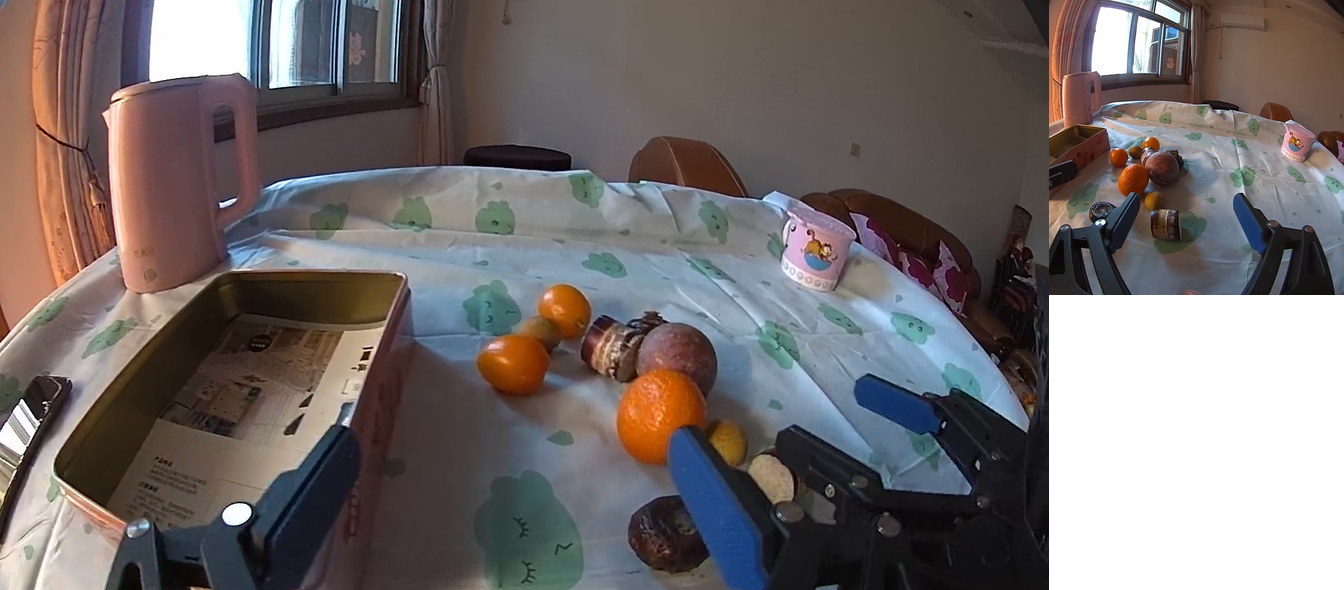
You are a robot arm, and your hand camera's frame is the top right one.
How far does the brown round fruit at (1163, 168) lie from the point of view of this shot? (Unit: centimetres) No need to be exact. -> 18 cm
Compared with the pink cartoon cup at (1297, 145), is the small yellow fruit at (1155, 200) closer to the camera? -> yes
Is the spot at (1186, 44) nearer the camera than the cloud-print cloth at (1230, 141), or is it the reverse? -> the cloud-print cloth at (1230, 141)
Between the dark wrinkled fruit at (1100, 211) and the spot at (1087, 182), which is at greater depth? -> the spot at (1087, 182)
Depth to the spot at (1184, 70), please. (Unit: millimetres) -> 2138 mm
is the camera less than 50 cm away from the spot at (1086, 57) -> no
